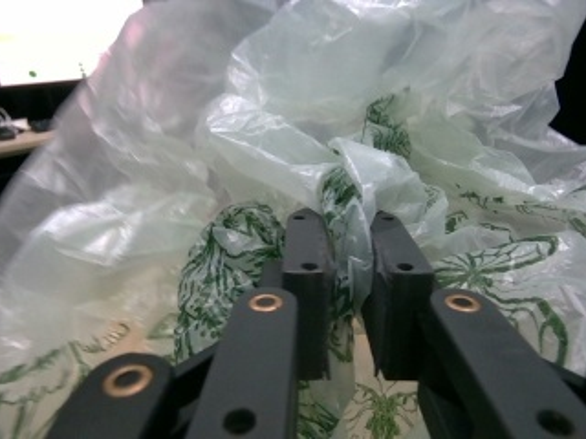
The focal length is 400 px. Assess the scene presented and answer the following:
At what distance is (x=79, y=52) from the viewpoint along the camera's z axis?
5.221 ft

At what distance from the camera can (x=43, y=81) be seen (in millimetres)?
1560

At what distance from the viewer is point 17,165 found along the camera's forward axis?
1.64 m

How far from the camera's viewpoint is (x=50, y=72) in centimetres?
156.0

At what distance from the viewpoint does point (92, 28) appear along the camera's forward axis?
1583 millimetres
